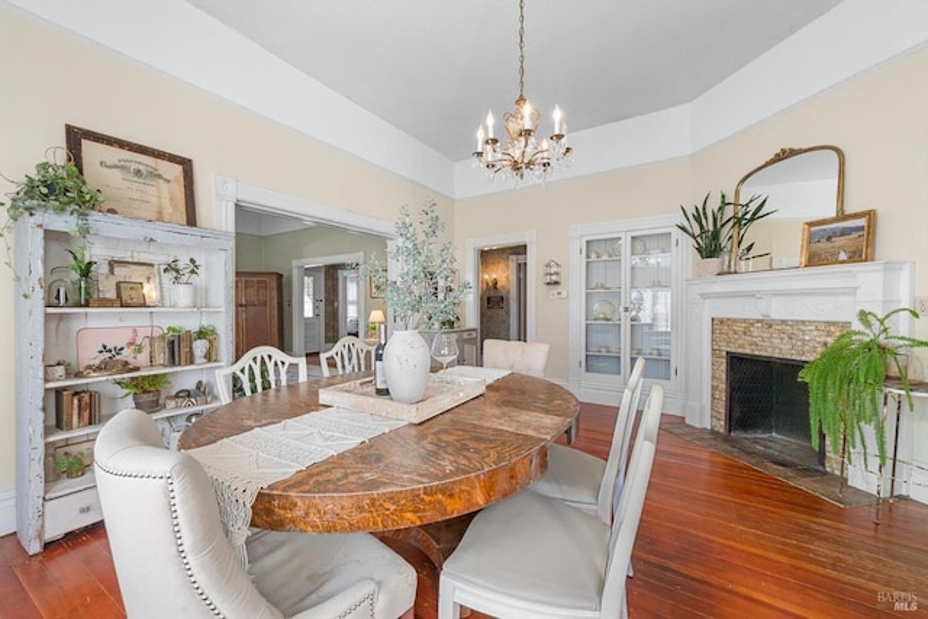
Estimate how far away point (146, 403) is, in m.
2.303
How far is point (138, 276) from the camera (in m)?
2.406
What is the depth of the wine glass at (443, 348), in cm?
185.5
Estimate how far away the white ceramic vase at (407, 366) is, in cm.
144.0
